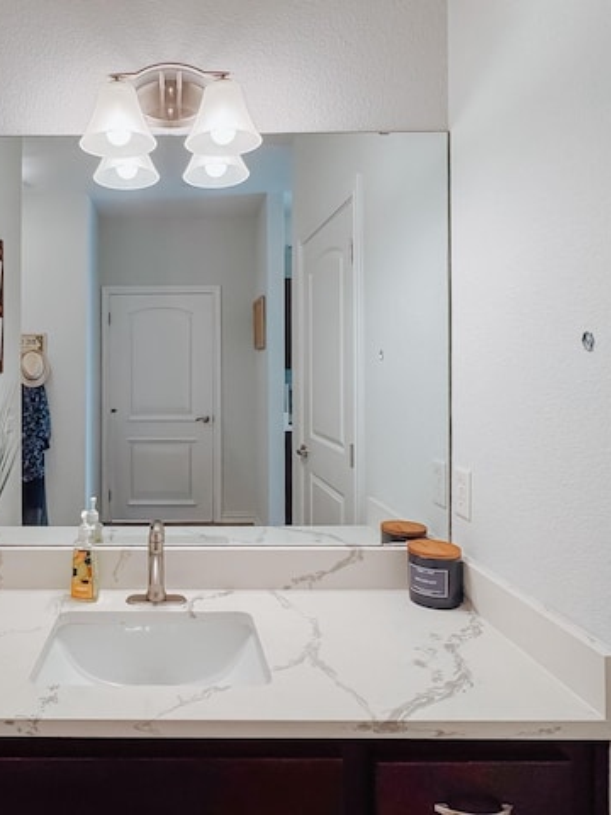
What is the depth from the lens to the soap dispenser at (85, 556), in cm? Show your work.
Edge pixels: (84, 510), (83, 602)
Actual size parallel to the image plane ~ 20.7 cm
Size in the image = sqrt((84 - 83)**2 + (602 - 510)**2) = 92 px
Focal length ~ 580 px
Depth = focal length * actual size / size in the image = 580 * 20.7 / 92 = 130.5 cm
